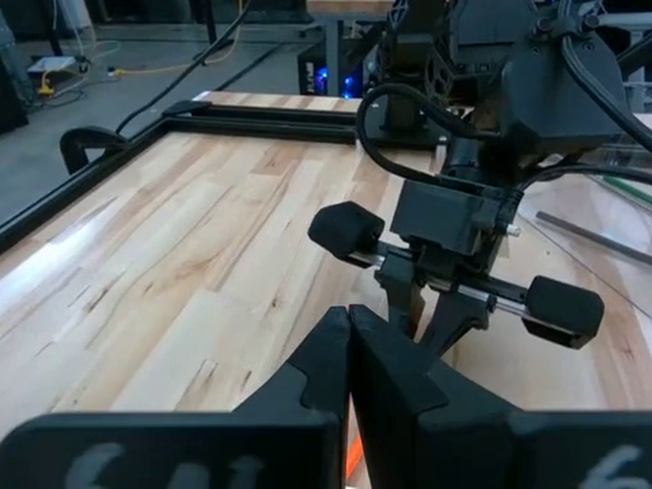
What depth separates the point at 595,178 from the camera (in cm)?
52.2

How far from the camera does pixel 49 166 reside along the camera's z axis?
246.5 centimetres

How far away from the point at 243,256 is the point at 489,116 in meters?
0.26

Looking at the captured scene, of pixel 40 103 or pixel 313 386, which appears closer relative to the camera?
pixel 313 386

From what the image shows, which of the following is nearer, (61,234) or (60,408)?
(60,408)

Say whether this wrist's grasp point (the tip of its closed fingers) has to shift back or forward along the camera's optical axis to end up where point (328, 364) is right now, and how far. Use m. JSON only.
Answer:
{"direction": "back", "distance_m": 0.037}

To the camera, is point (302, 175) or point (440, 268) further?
point (302, 175)

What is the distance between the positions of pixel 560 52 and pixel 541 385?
0.21 metres

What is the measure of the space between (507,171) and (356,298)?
0.16 meters

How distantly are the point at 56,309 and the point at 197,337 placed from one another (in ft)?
0.46

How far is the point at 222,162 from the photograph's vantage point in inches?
23.57

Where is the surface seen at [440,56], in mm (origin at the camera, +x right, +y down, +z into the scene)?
(75, -124, 293)

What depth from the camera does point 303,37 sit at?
4628 mm

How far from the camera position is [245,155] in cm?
61.3

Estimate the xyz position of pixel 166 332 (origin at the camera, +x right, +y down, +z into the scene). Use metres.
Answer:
(-0.129, 0.071, 0.348)

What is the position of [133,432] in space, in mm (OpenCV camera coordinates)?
(-16, 15, 34)

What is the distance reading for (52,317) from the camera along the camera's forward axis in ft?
1.20

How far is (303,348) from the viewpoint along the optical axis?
0.262 ft

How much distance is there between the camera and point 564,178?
532 millimetres

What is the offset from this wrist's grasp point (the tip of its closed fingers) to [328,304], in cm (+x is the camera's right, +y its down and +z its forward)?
(-0.4, 3.1, 26.1)

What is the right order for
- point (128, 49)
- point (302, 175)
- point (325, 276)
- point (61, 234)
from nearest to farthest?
point (325, 276) < point (61, 234) < point (302, 175) < point (128, 49)

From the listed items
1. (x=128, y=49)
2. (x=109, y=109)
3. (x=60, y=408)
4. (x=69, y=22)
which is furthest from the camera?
(x=128, y=49)

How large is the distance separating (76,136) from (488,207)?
0.57m

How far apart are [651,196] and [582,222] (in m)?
0.10

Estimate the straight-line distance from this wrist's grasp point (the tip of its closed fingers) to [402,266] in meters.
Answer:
0.19

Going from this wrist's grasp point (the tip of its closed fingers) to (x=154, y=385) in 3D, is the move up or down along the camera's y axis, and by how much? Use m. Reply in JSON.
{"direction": "down", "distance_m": 0.081}

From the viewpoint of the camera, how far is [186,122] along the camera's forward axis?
687 mm
